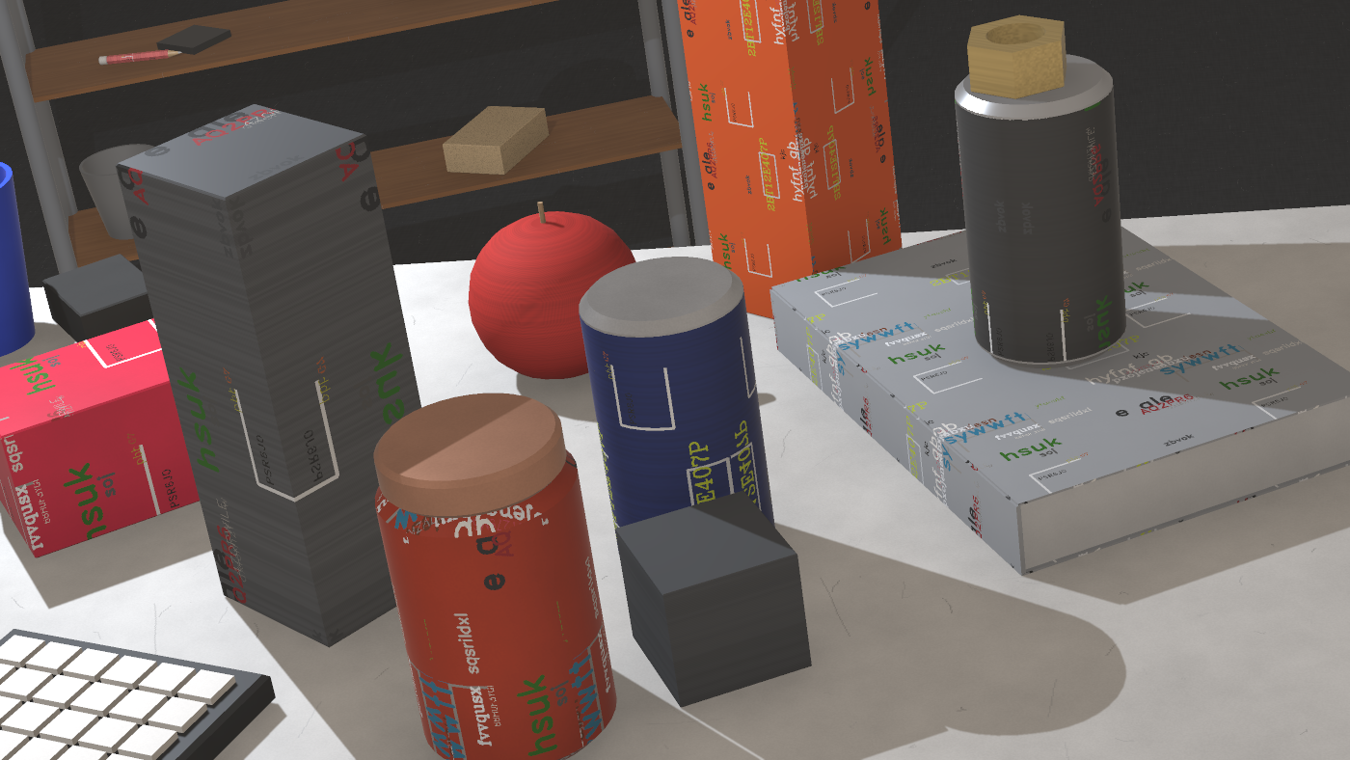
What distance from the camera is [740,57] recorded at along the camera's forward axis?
3.843 ft

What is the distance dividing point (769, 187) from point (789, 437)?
13.6 cm

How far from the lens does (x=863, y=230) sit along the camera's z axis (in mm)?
1224

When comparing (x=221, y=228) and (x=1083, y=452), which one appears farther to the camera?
(x=1083, y=452)

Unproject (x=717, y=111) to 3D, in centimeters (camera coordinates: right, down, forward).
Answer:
(2.0, -12.8, 119.6)

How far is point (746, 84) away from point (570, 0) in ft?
8.423

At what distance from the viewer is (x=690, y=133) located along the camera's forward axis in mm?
2622

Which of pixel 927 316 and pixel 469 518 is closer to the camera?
pixel 469 518

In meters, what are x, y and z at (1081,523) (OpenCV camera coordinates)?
(0.162, 0.057, 1.003)

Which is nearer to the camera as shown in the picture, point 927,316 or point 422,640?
point 422,640

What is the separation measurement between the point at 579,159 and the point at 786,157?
4.813 ft

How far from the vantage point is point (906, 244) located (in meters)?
1.291

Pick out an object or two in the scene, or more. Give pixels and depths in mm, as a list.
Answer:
- jar (494, 579): 881 mm
- nut (1017, 57): 1025 mm

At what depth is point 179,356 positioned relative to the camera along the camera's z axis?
3.296 ft

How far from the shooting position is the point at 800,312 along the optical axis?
116.1cm

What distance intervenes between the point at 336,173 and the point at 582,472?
219 millimetres

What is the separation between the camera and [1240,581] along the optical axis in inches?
38.42

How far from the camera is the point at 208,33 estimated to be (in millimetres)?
2555
